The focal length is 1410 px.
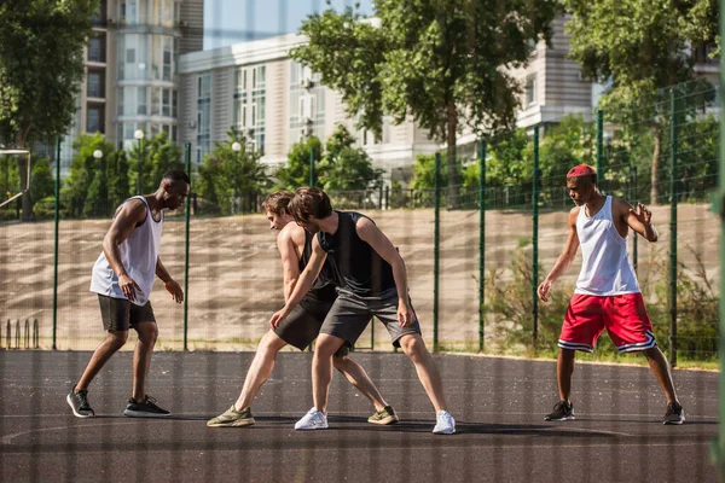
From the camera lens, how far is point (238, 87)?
59.8 meters

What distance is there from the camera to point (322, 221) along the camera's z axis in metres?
8.32

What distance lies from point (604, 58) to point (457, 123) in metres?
5.52

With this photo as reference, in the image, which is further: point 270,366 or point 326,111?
point 326,111

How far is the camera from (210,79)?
106 feet

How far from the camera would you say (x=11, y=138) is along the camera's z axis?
49094 millimetres

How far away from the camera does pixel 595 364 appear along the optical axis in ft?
51.3

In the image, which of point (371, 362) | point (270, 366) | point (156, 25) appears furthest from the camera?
point (371, 362)

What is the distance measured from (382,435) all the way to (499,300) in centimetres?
943

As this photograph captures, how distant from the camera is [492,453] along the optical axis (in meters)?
7.71

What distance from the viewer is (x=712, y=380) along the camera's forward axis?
1334 cm

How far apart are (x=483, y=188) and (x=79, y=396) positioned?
34.0 ft

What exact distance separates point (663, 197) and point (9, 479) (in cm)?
1285

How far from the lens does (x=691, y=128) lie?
16453 mm

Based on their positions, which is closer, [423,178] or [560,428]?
[560,428]

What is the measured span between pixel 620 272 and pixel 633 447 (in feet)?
5.16

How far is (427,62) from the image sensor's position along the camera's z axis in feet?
136

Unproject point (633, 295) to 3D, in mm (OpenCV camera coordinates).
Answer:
(1765, 350, 9203)

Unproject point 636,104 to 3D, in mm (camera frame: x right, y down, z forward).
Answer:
(3450, -1729, 17828)

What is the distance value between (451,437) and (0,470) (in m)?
2.78

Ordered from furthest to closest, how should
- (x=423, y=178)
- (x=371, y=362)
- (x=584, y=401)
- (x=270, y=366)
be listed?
(x=423, y=178)
(x=371, y=362)
(x=584, y=401)
(x=270, y=366)

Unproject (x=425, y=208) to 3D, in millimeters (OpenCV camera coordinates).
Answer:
(1525, -799, 34000)

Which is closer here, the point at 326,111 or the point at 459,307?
the point at 459,307
